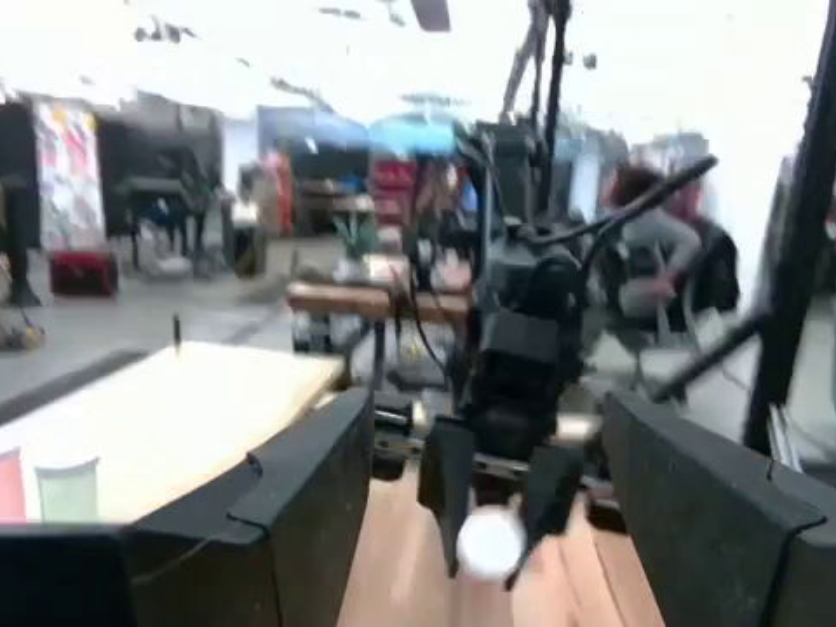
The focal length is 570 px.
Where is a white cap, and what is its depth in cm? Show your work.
Position in the image: (492, 532)
Edges: (491, 507), (491, 579)
Size in the image = 579 - 507 = 72 px
Real size ≈ 2.9 cm
Distance from the camera = focal length × real size / size in the image = 570 × 2.9 / 72 = 23.0 cm
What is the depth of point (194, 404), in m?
0.48
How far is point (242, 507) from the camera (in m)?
0.06
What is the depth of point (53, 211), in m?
4.68
